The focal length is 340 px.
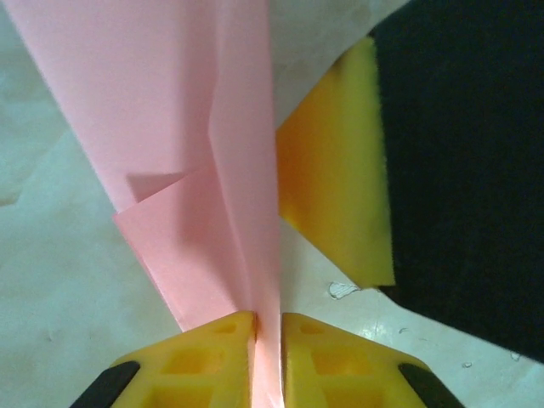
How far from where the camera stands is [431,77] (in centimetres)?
3.9

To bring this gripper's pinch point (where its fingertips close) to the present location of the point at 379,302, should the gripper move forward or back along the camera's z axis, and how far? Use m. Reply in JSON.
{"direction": "forward", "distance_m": 0.025}

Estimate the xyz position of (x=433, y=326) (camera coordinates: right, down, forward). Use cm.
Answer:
(6.2, 4.4, 12.3)

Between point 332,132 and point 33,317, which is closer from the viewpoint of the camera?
point 332,132

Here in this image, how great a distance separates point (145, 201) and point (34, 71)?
2.01 inches

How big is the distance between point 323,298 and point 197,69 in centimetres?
8.6

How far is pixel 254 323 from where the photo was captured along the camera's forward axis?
88 mm

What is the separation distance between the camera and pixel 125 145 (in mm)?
103

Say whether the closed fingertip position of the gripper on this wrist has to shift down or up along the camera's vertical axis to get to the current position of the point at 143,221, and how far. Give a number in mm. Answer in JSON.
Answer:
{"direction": "up", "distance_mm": 30}

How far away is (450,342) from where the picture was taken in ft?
0.407

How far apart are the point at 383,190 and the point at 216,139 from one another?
0.071 metres

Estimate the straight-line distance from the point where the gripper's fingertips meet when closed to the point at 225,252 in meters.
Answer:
0.027

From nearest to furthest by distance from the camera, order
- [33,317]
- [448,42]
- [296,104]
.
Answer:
[448,42], [33,317], [296,104]

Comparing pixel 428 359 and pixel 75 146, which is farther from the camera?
pixel 428 359

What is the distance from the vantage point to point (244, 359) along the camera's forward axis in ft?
0.215

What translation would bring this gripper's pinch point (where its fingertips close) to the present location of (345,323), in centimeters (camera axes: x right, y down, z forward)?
(2.7, 0.6, 2.2)

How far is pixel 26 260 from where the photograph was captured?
95 mm

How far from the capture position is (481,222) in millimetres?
39

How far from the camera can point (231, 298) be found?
0.349 feet

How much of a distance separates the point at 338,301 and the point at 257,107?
0.070 meters

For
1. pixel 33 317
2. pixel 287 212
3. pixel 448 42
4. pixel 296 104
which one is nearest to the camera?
pixel 448 42

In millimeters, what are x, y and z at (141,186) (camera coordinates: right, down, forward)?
(-39, -6, 104)

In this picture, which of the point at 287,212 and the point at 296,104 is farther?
the point at 296,104

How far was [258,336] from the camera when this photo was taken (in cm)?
9.3

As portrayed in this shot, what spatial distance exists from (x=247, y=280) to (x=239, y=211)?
2.3 centimetres

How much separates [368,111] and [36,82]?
4.04 inches

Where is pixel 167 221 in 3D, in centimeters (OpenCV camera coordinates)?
(-3.0, 0.4, 10.1)
